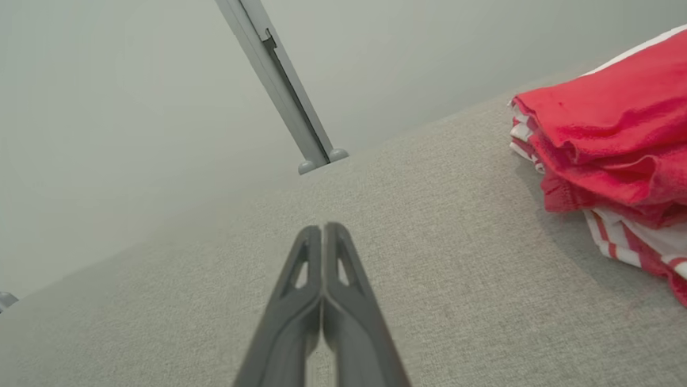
Q: Tell me how far it is between the spot at pixel x=401, y=182 and the spot at pixel x=479, y=212.
A: 43.0 cm
B: 20.3 cm
C: 9.6 cm
D: 4.5 cm
A: C: 9.6 cm
Q: I want the one farther from the camera, the spot at pixel x=401, y=182 or the spot at pixel x=601, y=208.
A: the spot at pixel x=601, y=208
B: the spot at pixel x=401, y=182
A: B: the spot at pixel x=401, y=182
Q: Which is at less depth: the spot at pixel x=260, y=201 or the spot at pixel x=479, y=212?
A: the spot at pixel x=479, y=212
B: the spot at pixel x=260, y=201
A: A: the spot at pixel x=479, y=212
